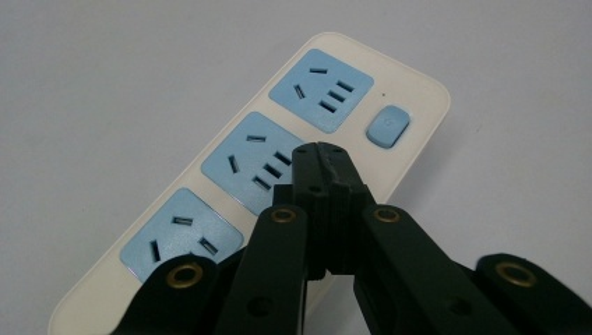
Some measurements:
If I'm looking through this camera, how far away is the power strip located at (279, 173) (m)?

0.115 m

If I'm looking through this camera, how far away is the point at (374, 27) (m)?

0.179 m

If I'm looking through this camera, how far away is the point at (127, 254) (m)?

0.107 m

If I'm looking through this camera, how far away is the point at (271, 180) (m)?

0.114 m

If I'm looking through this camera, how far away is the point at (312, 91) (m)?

0.129 m

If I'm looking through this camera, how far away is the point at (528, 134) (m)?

0.145 m

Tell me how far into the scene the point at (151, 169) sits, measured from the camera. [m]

0.154 m

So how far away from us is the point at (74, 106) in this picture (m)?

0.174 m

